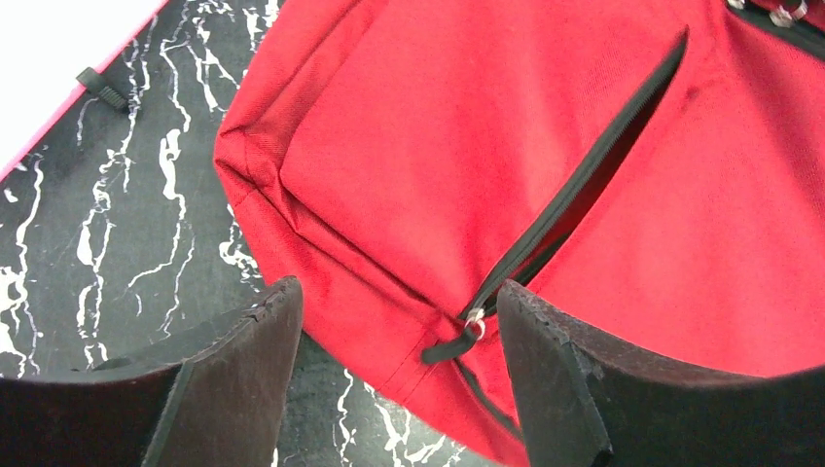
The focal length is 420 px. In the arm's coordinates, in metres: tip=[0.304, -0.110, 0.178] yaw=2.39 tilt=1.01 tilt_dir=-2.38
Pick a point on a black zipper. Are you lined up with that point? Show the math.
Black zipper: pixel (800, 34)
Going straight down, the gripper lands at: (383, 289)
Offset right in the picture ≈ 0.261 m
Offset up in the picture ≈ 0.159 m
Picture right, in the arm's axes = (cos(yaw), sin(yaw)) = (cos(2.39), sin(2.39)) = (-0.731, 0.683)
Picture up, in the arm's axes = (-sin(yaw), cos(yaw)) = (-0.683, -0.731)
Move = offset right × picture right + offset up × picture up = 0.261 × (-0.731, 0.683) + 0.159 × (-0.683, -0.731) = (-0.299, 0.062) m
Goal = tip + move = (0.304, -0.110) + (-0.299, 0.062) = (0.005, -0.048) m
Length of the move = √((-0.299)² + 0.062²) = 0.305 m
Lined up (within 0.02 m)? 0.305 ≥ 0.02, so no
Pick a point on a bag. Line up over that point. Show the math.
Bag: pixel (568, 148)
Going straight down, the gripper lands at: (383, 289)
Offset right in the picture ≈ 0.102 m
Offset up in the picture ≈ 0.079 m
Picture right, in the arm's axes = (cos(yaw), sin(yaw)) = (cos(2.39), sin(2.39)) = (-0.731, 0.683)
Picture up, in the arm's axes = (-sin(yaw), cos(yaw)) = (-0.683, -0.731)
Move = offset right × picture right + offset up × picture up = 0.102 × (-0.731, 0.683) + 0.079 × (-0.683, -0.731) = (-0.129, 0.012) m
Goal = tip + move = (0.304, -0.110) + (-0.129, 0.012) = (0.175, -0.098) m
Length of the move = √((-0.129)² + 0.012²) = 0.130 m
Lined up already (within 0.02 m)? 0.130 ≥ 0.02, so no
